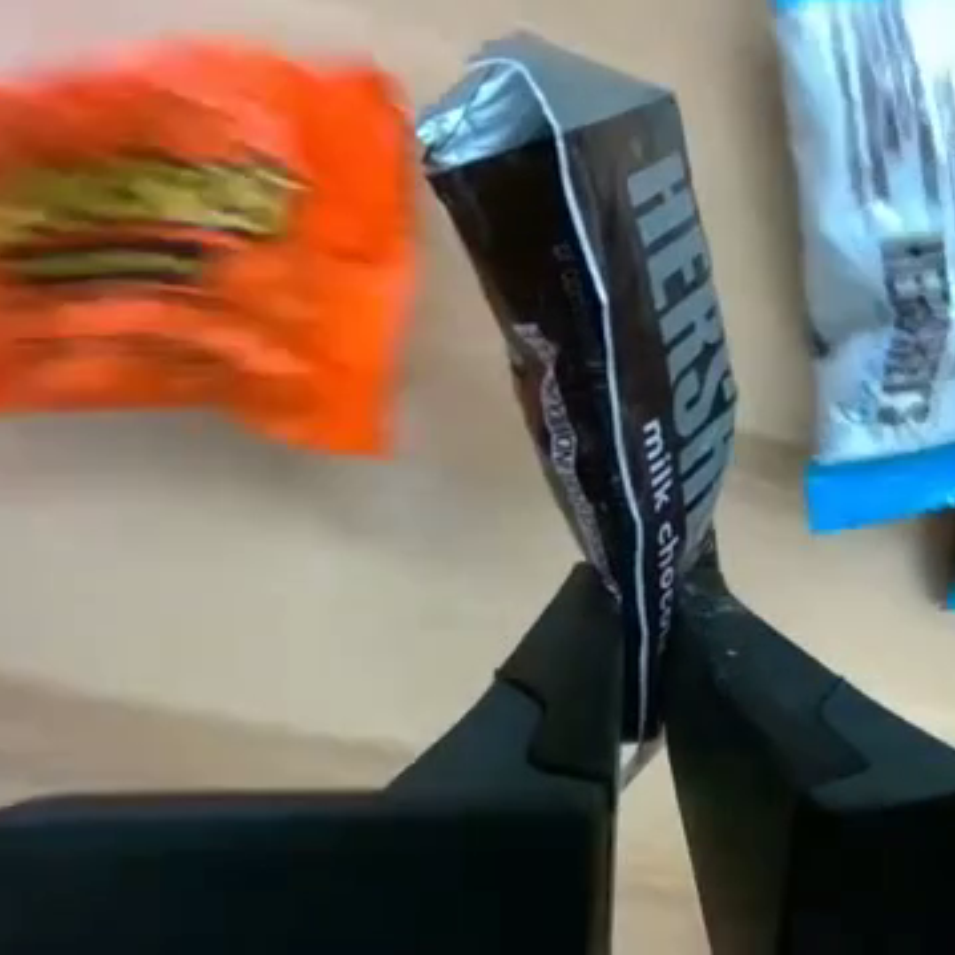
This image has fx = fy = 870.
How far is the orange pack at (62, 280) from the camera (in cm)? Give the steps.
Physical size ~ 4.6 cm
Endpoints: (49, 411), (85, 65)
Size in pixels = sqrt((85 - 49)**2 + (411 - 65)**2) = 348 px
Distance = focal length * physical size / size in pixels = 870 * 4.6 / 348 = 11.5 cm
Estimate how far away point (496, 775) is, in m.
0.060
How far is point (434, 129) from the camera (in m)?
0.068
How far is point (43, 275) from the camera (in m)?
0.113
